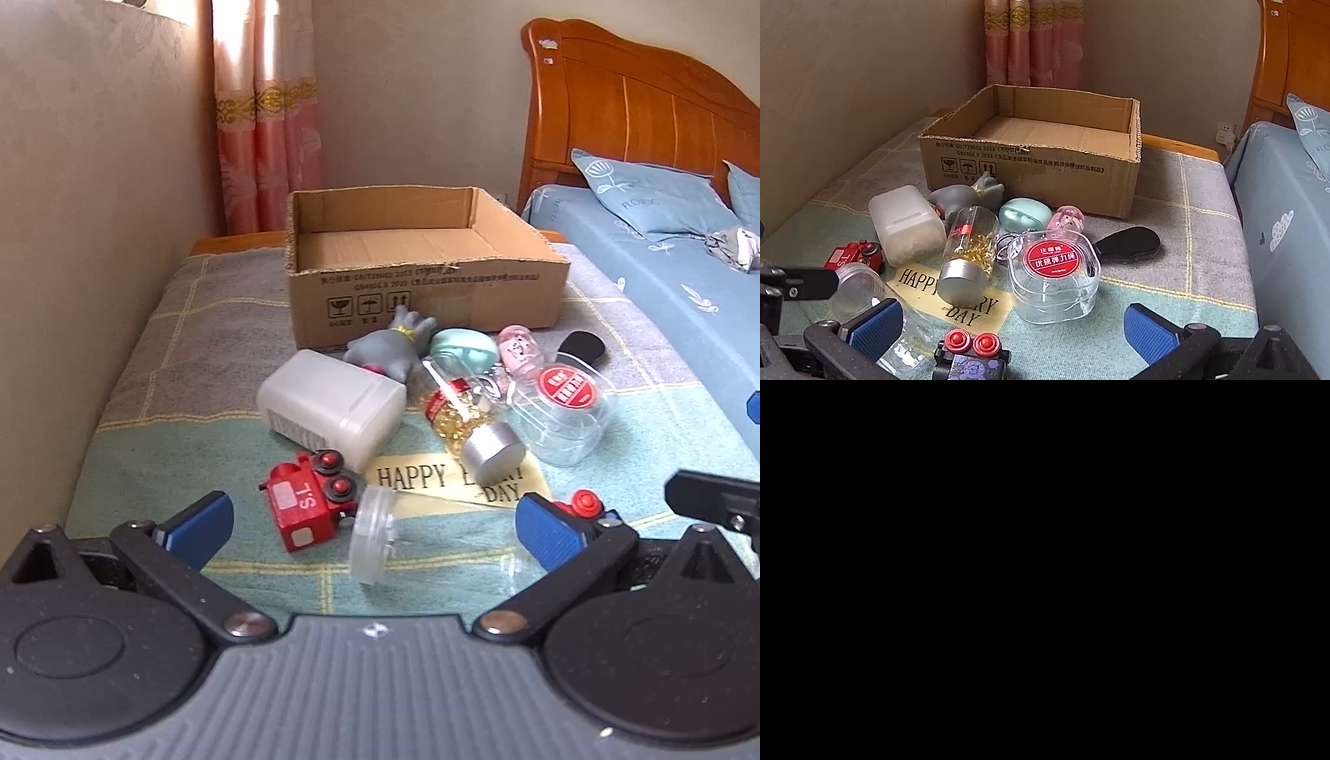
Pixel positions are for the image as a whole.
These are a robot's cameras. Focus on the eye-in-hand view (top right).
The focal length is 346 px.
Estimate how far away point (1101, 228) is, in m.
0.373
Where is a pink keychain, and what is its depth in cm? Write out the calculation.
Location: (1067, 221)
Edge pixels: (1051, 217), (1084, 219)
Size in pixels = sqrt((1084 - 1051)^2 + (219 - 217)^2) = 33 px
Physical size: about 3.4 cm
Depth = focal length * physical size / size in pixels = 346 * 3.4 / 33 = 35.6 cm
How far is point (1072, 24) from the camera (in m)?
1.010
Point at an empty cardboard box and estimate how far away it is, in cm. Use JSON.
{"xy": [1035, 170], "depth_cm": 37.2}
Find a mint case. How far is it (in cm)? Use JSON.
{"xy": [1024, 214], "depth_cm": 36.0}
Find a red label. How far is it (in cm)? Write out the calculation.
Location: (1053, 258)
Edge pixels: (1024, 259), (1081, 259)
Size in pixels = 1081 - 1024 = 57 px
Physical size: about 4.7 cm
Depth = focal length * physical size / size in pixels = 346 * 4.7 / 57 = 28.5 cm
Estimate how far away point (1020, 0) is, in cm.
68.7
